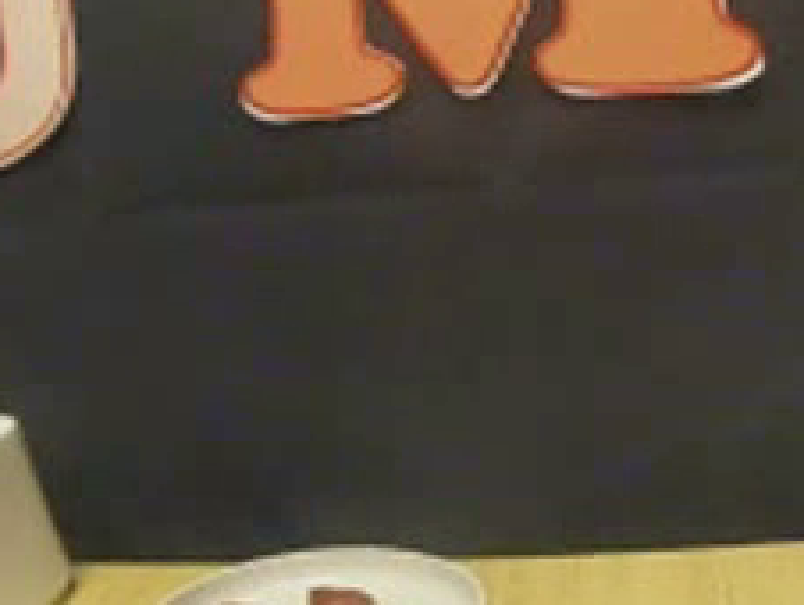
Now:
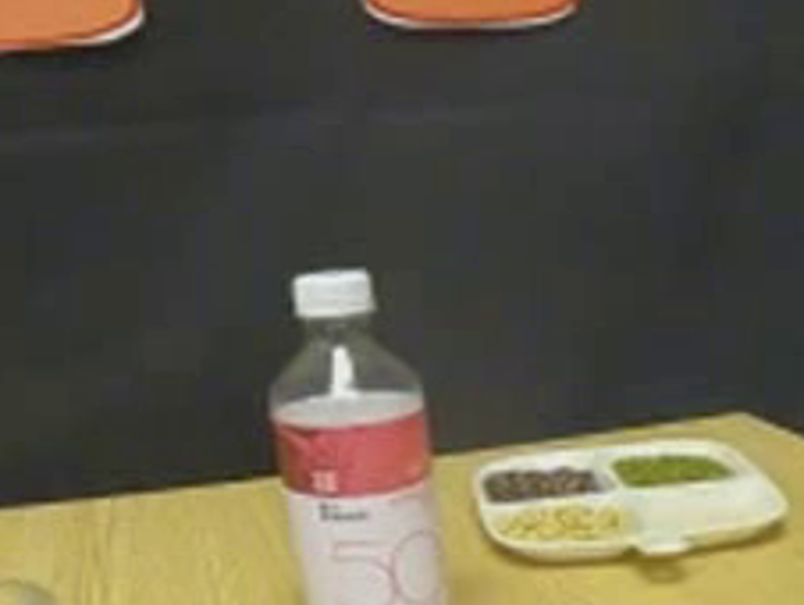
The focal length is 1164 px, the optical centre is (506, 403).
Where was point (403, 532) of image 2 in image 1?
out of view
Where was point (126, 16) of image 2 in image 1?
[746, 62]
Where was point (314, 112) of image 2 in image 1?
out of view
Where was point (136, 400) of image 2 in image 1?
[746, 456]
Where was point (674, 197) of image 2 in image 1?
out of view
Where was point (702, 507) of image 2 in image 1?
out of view
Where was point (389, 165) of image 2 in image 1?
out of view
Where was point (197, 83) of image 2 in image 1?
out of view
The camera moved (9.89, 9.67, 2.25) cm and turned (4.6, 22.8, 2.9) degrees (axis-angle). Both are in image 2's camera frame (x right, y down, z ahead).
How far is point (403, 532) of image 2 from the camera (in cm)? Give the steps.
Same point in image 1: out of view, so can't triangulate
Estimated depth ≈ 43.7 cm
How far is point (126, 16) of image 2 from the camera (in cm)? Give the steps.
Same point in image 1: (746, 62)
Lens distortion: too large to triangulate
Estimated depth ≈ 67.8 cm
